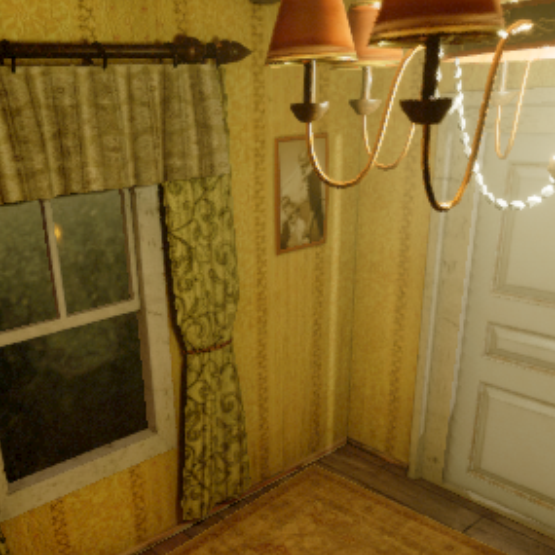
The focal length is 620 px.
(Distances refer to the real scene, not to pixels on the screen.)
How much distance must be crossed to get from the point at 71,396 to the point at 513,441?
252 cm

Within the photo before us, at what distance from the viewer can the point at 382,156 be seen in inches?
155

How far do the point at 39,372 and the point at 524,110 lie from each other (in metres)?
2.67

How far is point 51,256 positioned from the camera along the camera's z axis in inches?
108

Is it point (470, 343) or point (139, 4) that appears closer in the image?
point (139, 4)

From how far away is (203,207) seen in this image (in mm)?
3130

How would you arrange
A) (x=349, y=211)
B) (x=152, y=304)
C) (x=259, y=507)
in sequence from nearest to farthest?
(x=152, y=304) → (x=259, y=507) → (x=349, y=211)

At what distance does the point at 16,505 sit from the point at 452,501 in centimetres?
263

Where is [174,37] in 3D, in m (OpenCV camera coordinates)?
(-0.49, -1.07, 2.98)

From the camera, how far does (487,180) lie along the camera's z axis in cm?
357

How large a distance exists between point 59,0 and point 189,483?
2.43 meters

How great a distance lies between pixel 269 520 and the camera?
3629 mm

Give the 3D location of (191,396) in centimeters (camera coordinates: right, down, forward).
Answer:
(-47, 65, 328)

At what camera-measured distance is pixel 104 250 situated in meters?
2.98

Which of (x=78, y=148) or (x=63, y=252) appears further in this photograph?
(x=63, y=252)

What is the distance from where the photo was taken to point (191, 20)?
304 centimetres

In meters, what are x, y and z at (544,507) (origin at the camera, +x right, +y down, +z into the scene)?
(1.51, 1.34, 3.63)

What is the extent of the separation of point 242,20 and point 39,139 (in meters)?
1.32

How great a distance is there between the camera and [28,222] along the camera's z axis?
8.84 feet

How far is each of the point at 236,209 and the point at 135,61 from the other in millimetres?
913

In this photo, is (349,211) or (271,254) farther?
(349,211)

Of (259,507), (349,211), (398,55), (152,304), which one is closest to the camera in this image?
(398,55)

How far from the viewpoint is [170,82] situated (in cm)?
281
